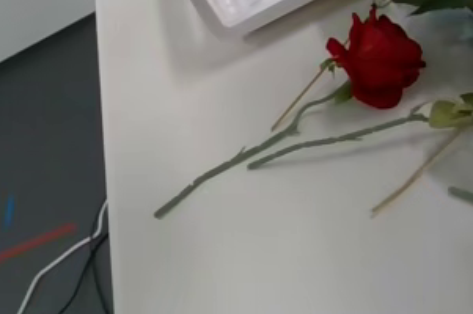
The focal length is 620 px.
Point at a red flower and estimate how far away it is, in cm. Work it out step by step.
Pixel: (379, 62)
Edge pixels: (351, 85), (402, 29)
Span in pixels = √((402 - 351)² + (85 - 29)²) = 76 px
Physical span ≈ 6.7 cm
Distance from the camera = focal length · physical span / span in pixels = 620 · 6.7 / 76 = 54.7 cm
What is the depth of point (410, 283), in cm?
45.1
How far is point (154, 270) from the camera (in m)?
0.58
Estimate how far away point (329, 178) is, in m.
0.56
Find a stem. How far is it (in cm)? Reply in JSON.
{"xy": [414, 118], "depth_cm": 55.5}
